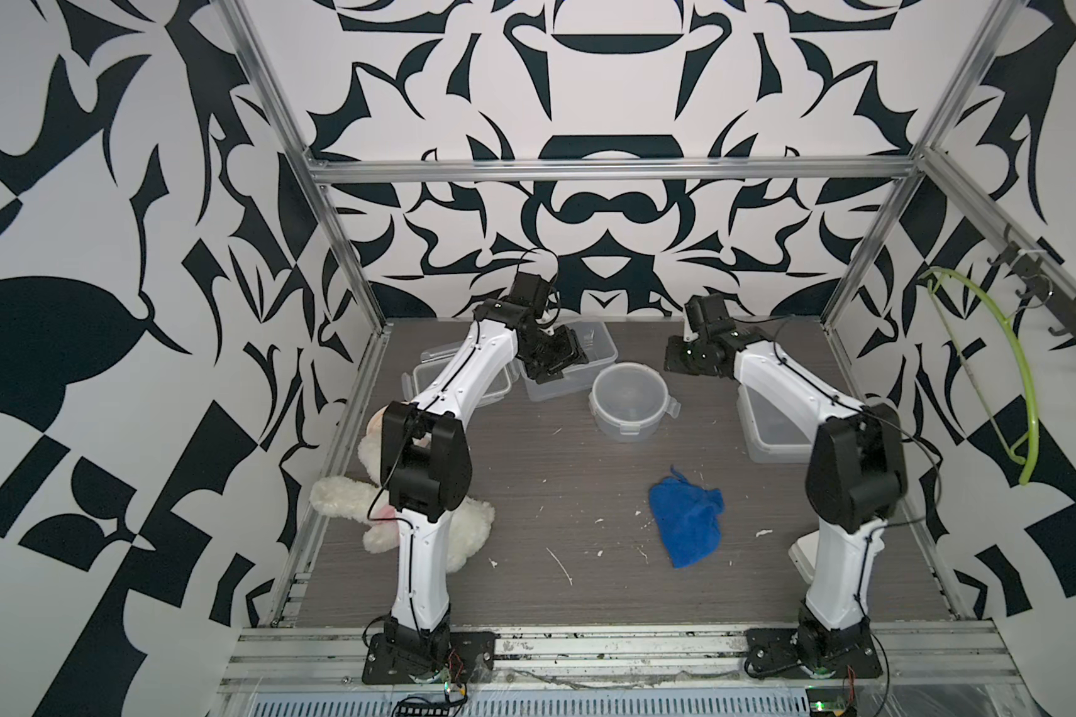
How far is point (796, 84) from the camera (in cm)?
84.4
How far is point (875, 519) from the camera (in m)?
0.567
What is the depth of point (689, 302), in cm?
78.0
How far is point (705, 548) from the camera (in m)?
0.837
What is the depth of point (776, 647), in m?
0.758
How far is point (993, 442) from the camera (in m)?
0.736
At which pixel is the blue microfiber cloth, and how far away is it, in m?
(688, 513), 0.859 m
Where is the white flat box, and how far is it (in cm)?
(805, 555), 80.9 cm
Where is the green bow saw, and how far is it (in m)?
(1030, 469), 0.681 m
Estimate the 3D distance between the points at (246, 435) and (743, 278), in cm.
109.1
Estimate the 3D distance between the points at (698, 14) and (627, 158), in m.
0.256
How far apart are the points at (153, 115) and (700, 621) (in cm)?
114.2
